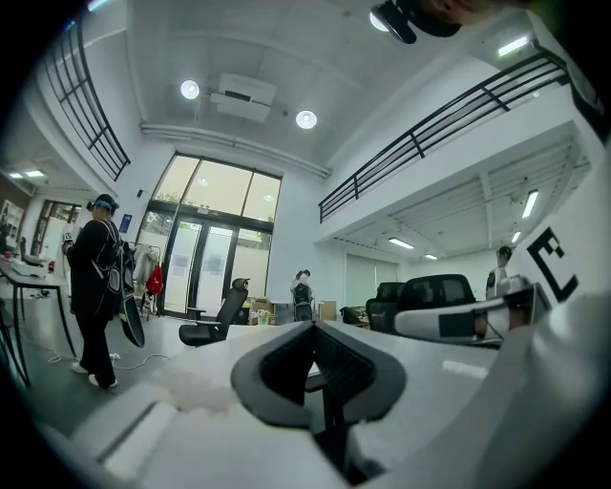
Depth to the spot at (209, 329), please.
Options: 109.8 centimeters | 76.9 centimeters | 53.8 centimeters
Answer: 109.8 centimeters
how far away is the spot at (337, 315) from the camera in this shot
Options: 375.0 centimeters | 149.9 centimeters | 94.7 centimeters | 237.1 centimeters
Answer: 375.0 centimeters
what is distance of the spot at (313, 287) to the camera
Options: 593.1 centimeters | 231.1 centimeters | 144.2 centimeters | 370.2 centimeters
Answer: 370.2 centimeters
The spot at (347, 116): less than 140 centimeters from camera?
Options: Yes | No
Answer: No
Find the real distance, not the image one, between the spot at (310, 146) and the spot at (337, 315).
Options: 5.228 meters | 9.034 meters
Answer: 5.228 meters
